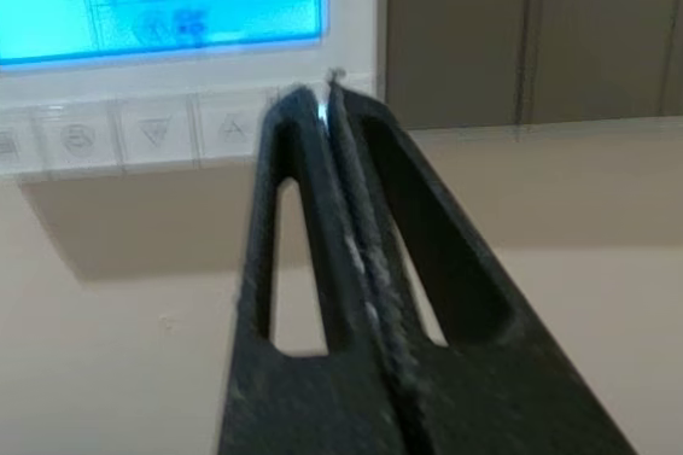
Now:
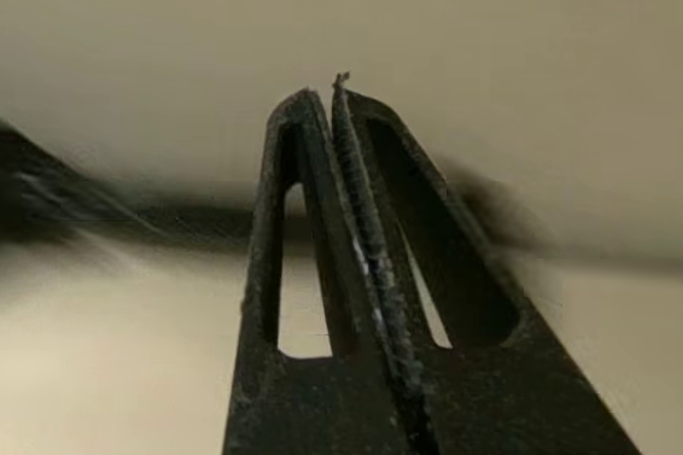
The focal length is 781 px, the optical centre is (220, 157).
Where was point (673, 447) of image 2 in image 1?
out of view
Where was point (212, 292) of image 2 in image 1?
out of view
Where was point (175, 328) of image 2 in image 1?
out of view
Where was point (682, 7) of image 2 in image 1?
out of view
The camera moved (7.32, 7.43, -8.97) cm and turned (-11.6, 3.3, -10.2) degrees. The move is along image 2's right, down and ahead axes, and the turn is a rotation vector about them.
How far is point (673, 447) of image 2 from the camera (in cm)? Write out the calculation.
Same point in image 1: out of view, so can't triangulate
Depth by eye ~ 34.0 cm
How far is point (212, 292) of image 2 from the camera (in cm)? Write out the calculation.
Same point in image 1: out of view, so can't triangulate
Depth by eye ~ 40.7 cm
